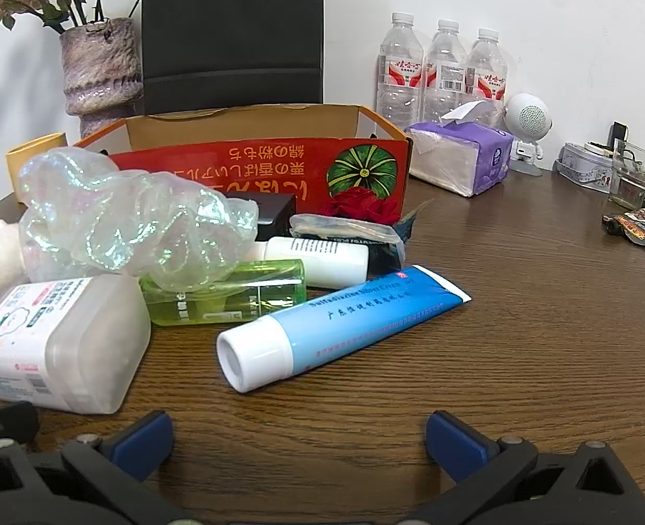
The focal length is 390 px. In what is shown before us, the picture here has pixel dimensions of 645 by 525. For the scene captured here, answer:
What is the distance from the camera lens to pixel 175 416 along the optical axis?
0.15m

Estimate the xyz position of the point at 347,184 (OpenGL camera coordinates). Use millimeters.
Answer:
(20, 64, -313)

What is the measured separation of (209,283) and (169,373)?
4.8 cm

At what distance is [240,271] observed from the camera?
0.626ft

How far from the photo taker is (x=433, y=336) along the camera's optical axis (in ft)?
0.66

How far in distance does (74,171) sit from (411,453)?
0.18 m

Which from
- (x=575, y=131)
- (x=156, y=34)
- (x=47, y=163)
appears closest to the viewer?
(x=47, y=163)

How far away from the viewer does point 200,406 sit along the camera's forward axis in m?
0.15

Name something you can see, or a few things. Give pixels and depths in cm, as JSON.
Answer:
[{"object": "blue cream tube", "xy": [332, 323], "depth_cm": 17.3}, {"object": "red cardboard box", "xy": [249, 166], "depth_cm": 29.2}, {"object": "crumpled iridescent bag", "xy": [128, 224], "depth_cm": 15.2}, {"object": "green bottle", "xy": [228, 297], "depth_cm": 18.6}]

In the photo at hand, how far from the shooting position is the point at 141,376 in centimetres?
16.6

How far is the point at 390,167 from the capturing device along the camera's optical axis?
0.31 m

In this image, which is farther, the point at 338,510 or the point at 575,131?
the point at 575,131

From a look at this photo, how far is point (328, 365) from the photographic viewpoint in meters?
0.18

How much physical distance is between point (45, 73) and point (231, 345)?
0.75m

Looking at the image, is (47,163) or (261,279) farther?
(261,279)

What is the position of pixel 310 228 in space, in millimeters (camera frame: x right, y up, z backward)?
(-7, 20, -229)

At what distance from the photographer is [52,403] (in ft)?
0.42
